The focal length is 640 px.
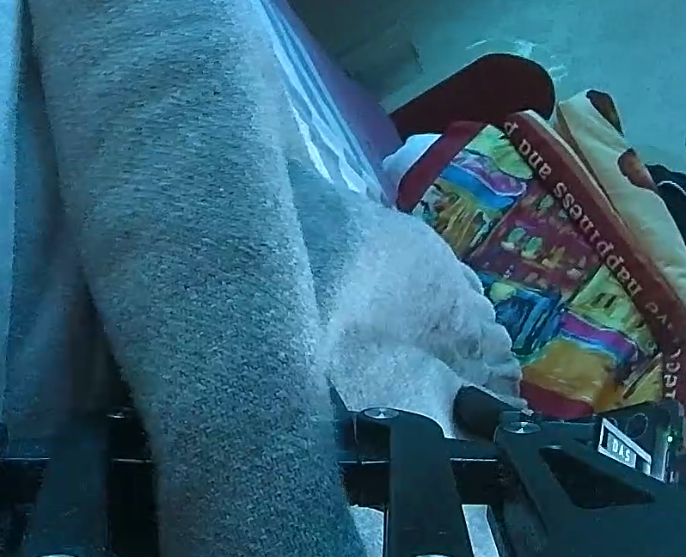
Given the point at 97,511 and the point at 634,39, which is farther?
the point at 634,39

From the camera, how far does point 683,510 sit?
0.07m

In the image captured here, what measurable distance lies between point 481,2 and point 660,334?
1.29 metres

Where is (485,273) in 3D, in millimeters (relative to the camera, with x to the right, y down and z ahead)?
(203, -5, 907)

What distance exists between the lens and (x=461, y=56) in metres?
1.73

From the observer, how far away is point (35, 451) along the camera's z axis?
8.6cm

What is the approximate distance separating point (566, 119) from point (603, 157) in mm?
92

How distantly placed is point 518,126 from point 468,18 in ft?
3.03

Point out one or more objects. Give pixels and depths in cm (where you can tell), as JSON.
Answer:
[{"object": "colourful printed cushion", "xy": [565, 257], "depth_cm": 90.5}, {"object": "pants", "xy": [178, 188]}]

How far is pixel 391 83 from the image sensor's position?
171.9 centimetres

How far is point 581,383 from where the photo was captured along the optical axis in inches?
31.74

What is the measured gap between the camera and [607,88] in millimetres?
1535

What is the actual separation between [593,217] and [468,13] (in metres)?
1.09

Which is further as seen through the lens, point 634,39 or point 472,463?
point 634,39

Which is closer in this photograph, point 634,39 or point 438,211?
point 438,211

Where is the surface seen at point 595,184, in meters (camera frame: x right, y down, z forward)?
(0.393, -0.137, 0.936)

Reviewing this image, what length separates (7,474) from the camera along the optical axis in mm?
83

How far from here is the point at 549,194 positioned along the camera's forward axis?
957 mm
